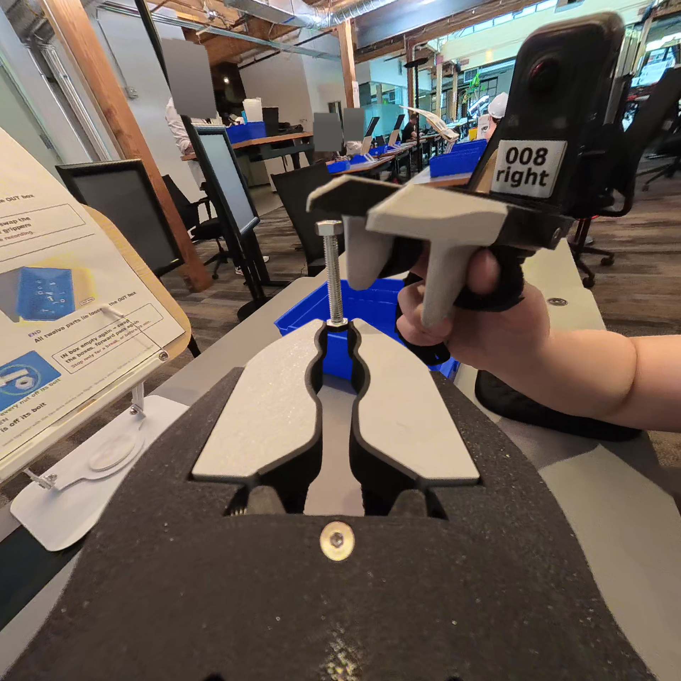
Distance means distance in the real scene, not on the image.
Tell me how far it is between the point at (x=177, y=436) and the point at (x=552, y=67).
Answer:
23.7 cm.
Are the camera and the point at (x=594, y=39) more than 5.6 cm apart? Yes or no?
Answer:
Yes.
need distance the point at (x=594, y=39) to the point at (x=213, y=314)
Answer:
273.2 cm.
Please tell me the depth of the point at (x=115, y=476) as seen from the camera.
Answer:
41.0 cm.
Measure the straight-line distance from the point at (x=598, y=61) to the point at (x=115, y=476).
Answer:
61.8 cm.
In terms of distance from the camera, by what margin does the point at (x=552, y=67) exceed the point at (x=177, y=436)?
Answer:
7.7 cm.
